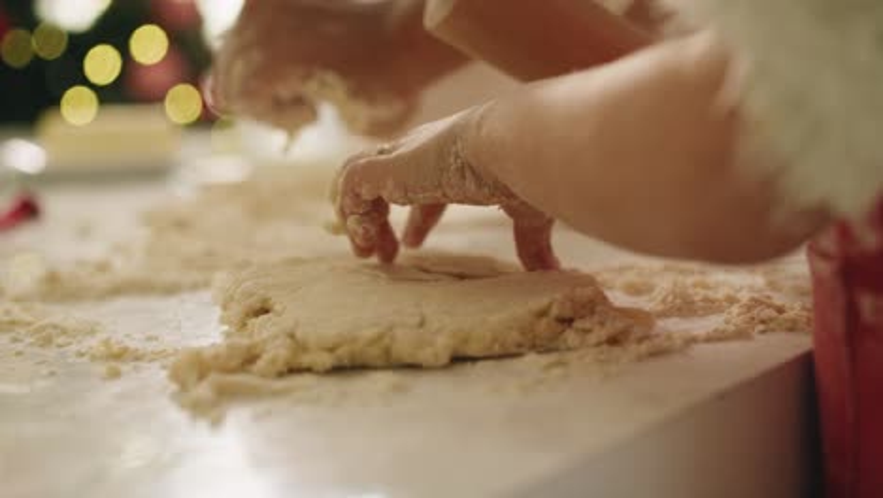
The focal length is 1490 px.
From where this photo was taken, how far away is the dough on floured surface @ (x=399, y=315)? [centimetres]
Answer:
roughly 66.1 centimetres
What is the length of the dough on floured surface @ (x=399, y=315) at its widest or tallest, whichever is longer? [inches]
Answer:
roughly 8.3 inches
